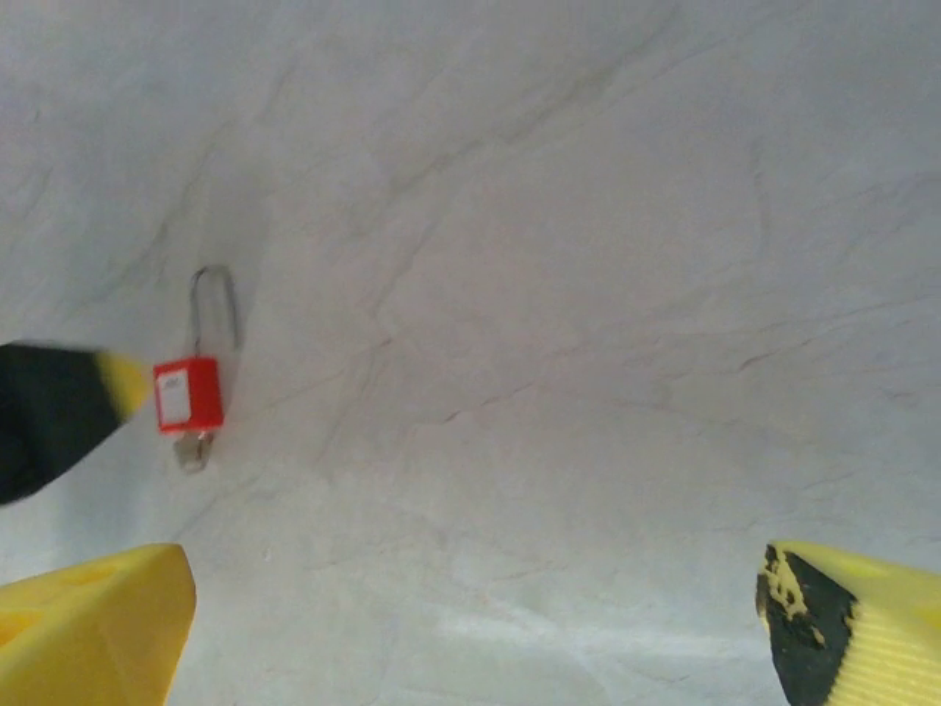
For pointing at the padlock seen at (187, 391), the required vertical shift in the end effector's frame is down.
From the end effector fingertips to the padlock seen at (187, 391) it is 31.3 cm.
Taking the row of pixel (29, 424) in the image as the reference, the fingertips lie below it.
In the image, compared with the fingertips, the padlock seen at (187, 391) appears higher.
